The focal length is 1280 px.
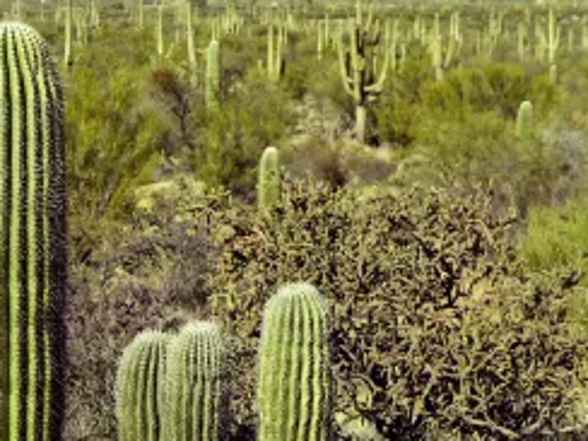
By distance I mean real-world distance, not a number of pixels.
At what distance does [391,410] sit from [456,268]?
135cm

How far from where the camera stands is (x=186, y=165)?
25154 millimetres

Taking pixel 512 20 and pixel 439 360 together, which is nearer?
pixel 439 360

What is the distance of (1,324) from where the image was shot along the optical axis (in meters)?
5.53

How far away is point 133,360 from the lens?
7235 millimetres

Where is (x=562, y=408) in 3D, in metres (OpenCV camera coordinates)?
(1.76, 1.23, 8.26)

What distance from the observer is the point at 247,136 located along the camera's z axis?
22525mm

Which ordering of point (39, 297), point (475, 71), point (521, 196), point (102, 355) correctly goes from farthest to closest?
point (475, 71) → point (521, 196) → point (102, 355) → point (39, 297)

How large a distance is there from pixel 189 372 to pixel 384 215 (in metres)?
2.62

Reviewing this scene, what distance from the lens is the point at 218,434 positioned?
278 inches

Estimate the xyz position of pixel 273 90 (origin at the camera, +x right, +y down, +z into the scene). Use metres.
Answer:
(-0.44, -2.84, 27.97)

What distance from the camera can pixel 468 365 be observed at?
780 cm

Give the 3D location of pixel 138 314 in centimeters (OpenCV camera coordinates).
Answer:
(-137, 83, 1137)

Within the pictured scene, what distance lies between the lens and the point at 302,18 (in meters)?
70.0

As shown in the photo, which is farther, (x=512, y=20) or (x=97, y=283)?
(x=512, y=20)

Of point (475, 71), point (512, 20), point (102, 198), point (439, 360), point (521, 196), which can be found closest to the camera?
point (439, 360)

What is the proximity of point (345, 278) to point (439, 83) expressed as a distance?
1924 centimetres

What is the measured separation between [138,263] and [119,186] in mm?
2863

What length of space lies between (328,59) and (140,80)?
13471 millimetres

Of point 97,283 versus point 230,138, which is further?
point 230,138

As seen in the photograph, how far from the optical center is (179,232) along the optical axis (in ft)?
45.5

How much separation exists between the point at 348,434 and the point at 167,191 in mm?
12981

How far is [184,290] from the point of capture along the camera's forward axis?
12708 millimetres
